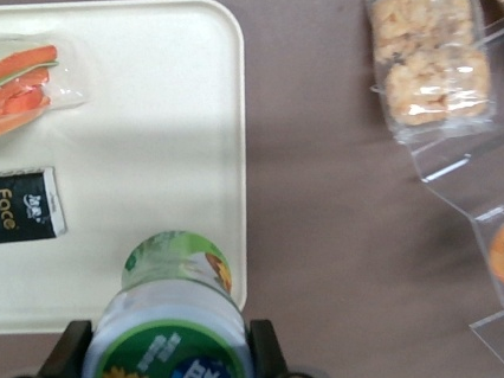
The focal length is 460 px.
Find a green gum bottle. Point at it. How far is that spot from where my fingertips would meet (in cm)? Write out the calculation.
Where the fingertips would meet: pixel (174, 337), depth: about 15.5 cm
Green gum bottle: pixel (172, 351), depth: about 13.5 cm
Ahead = object depth - fingertip depth = 13.5 - 15.5 = -2.0 cm
Right of the fingertips: about 0.1 cm
Down from the fingertips: about -0.3 cm
Total distance = sqrt(ahead^2 + right^2 + down^2) = sqrt((-2.0)^2 + 0.1^2 + (-0.3)^2) = 2.0 cm
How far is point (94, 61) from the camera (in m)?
0.344
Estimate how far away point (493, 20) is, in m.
0.330
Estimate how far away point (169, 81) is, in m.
0.347
